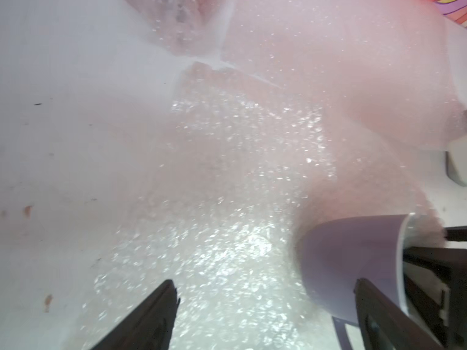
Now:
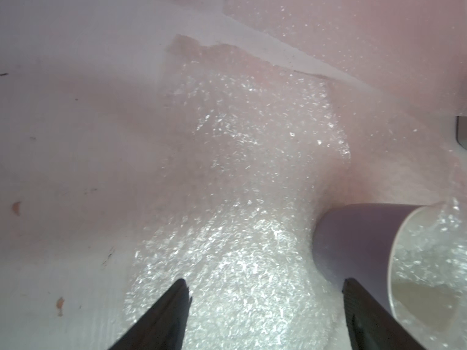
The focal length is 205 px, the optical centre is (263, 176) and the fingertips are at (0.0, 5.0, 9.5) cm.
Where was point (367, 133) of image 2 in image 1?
[354, 159]
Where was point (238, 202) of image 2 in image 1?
[224, 208]
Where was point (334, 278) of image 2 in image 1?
[313, 286]
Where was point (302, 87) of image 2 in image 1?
[298, 109]
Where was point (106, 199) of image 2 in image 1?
[102, 204]
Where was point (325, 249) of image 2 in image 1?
[306, 261]
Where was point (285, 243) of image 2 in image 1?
[269, 251]
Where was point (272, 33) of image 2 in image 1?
[262, 76]
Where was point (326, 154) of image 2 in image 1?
[313, 172]
